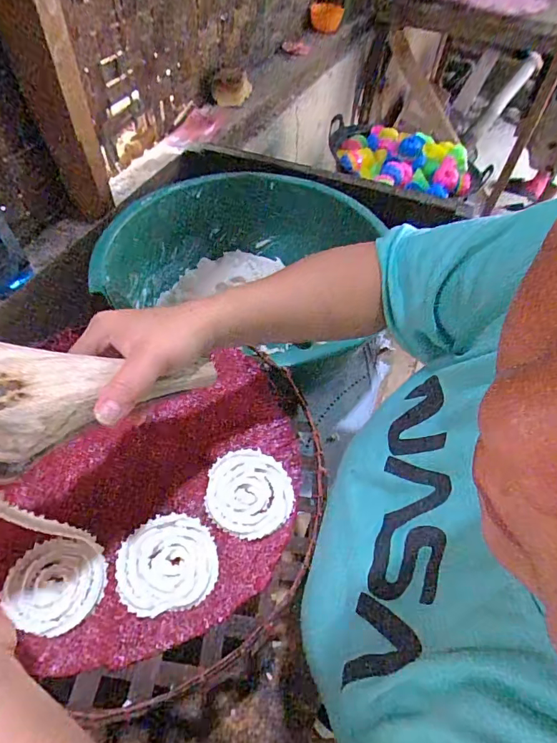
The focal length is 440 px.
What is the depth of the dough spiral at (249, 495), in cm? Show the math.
Edge pixels: (249, 448), (249, 541)
Actual size ≈ 8.9 cm
Apparent size = 541 - 448 = 93 px
Depth = focal length × actual size / apparent size = 440 × 8.9 / 93 = 42.1 cm
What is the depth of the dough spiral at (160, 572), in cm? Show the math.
Edge pixels: (159, 515), (159, 615)
Actual size ≈ 8.7 cm
Apparent size = 615 - 515 = 100 px
Depth = focal length × actual size / apparent size = 440 × 8.7 / 100 = 38.3 cm
